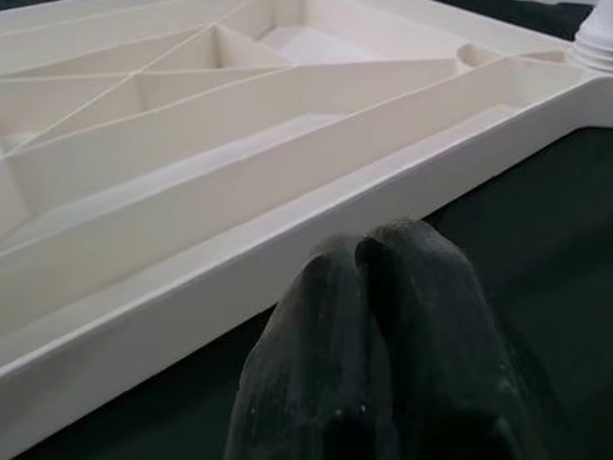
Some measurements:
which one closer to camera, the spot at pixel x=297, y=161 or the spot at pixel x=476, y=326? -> The spot at pixel x=476, y=326 is in front.
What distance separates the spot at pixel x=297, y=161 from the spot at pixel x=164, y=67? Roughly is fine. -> I get 12 cm.
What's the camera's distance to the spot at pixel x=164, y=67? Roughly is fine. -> It's 29 cm away.
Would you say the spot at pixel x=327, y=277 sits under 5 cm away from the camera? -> No
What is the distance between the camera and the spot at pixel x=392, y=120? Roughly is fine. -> Around 24 cm.
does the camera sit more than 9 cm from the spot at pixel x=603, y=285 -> Yes
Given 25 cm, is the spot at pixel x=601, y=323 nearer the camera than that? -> Yes
